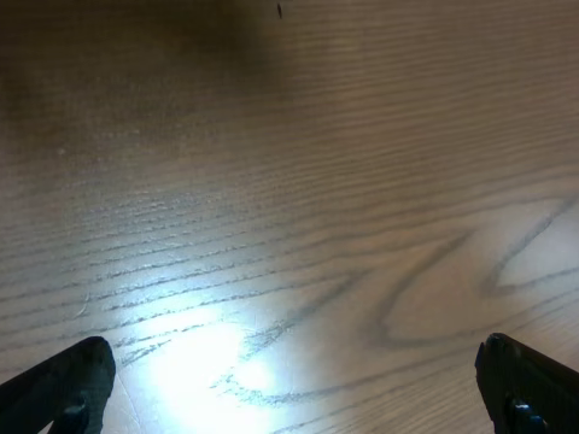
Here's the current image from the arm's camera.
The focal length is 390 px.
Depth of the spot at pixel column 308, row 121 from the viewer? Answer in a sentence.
The spot at pixel column 308, row 121 sits 200 mm from the camera.
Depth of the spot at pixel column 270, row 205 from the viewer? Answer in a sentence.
The spot at pixel column 270, row 205 sits 201 mm from the camera.
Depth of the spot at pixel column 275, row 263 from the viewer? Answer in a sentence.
The spot at pixel column 275, row 263 sits 207 mm from the camera.
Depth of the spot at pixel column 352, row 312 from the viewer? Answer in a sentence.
The spot at pixel column 352, row 312 sits 232 mm from the camera.
